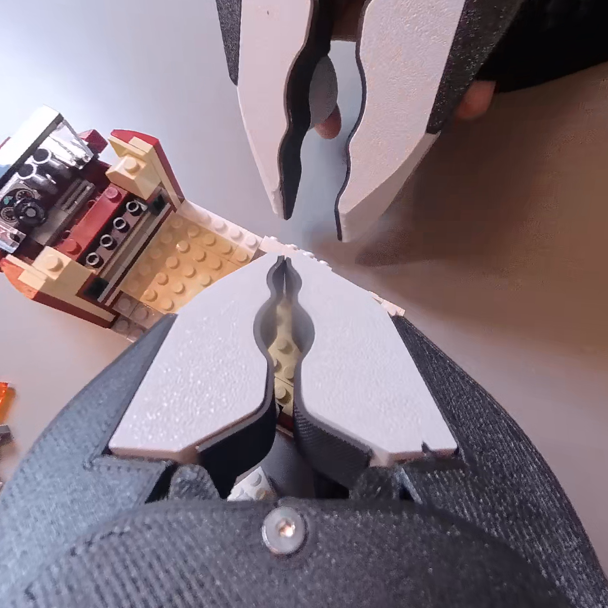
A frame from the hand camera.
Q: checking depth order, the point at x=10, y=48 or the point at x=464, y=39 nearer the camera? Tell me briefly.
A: Looks like the point at x=464, y=39.
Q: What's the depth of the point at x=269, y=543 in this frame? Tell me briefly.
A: Depth: 5.2cm.
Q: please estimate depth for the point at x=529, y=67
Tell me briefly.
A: Maybe 19.7cm.
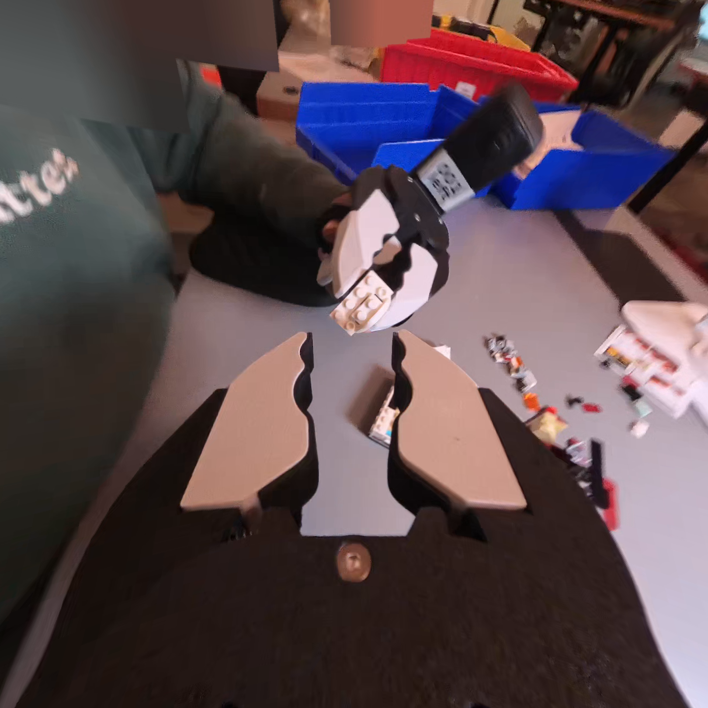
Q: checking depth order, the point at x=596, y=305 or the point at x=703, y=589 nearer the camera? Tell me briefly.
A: Looks like the point at x=703, y=589.
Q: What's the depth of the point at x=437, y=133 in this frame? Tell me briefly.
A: Depth: 58.1cm.
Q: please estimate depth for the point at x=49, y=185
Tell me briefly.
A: Maybe 15.9cm.
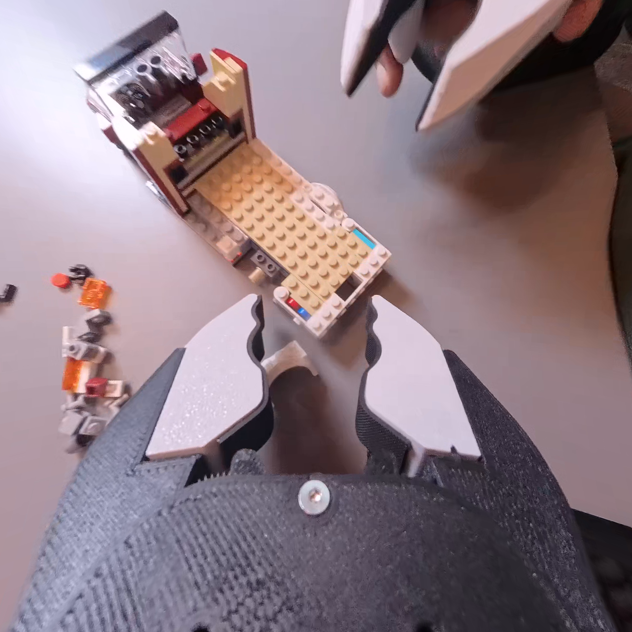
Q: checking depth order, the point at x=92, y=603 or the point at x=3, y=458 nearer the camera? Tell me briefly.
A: Looks like the point at x=92, y=603.
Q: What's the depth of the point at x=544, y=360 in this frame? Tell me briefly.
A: Depth: 17.0cm.
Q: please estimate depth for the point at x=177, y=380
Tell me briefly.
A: Maybe 7.9cm.
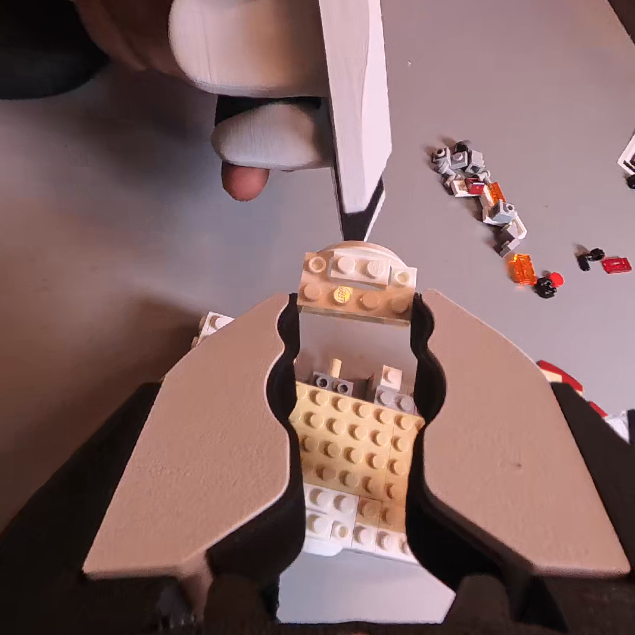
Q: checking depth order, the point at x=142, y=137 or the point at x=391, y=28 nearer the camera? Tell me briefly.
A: Looks like the point at x=142, y=137.
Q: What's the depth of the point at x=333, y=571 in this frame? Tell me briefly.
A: Depth: 16.4cm.
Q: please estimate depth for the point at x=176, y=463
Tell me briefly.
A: Maybe 7.9cm.
